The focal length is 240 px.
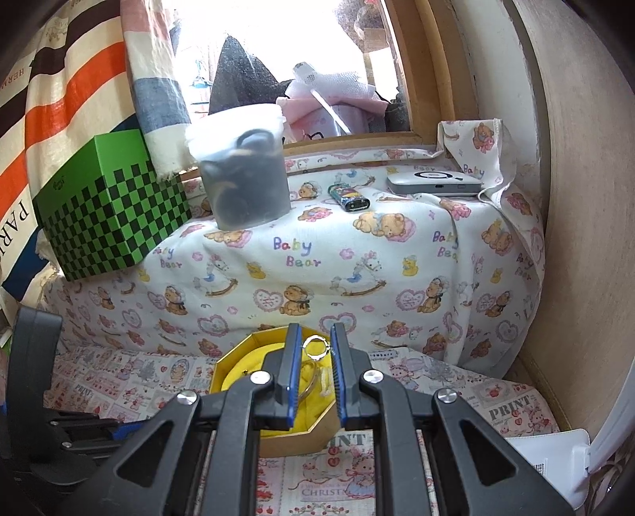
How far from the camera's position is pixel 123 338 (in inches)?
10.34

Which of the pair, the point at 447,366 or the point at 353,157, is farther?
the point at 353,157

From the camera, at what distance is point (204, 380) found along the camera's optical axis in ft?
0.742

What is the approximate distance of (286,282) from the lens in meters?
0.207

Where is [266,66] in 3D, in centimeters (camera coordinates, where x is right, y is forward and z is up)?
(-14.2, 50.8, 57.9)

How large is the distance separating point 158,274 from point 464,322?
0.302 meters

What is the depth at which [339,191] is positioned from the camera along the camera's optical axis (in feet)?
0.743

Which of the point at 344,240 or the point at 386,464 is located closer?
the point at 386,464

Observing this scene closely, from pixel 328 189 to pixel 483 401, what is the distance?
276 millimetres

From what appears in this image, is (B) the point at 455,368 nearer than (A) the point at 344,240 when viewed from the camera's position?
No

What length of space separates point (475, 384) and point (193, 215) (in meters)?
0.391

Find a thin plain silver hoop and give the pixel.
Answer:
(316,346)

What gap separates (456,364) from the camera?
215 millimetres

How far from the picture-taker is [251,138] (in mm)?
168

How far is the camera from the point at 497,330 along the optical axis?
0.758ft

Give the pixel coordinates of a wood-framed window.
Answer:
(404, 79)

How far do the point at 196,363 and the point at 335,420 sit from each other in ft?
0.604

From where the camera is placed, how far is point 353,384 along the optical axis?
0.239 feet

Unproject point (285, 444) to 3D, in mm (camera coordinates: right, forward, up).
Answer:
(-21, 135, -122)
